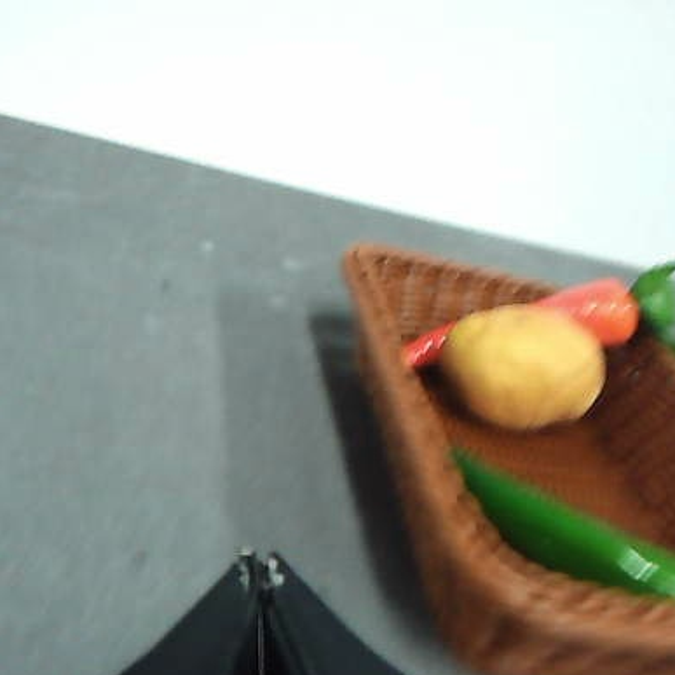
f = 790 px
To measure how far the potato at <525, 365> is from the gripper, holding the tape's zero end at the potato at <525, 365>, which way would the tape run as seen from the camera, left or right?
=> left
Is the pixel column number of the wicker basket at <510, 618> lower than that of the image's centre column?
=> no
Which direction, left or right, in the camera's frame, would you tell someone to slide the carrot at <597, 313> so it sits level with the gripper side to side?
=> left
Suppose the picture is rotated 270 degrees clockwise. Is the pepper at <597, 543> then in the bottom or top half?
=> top
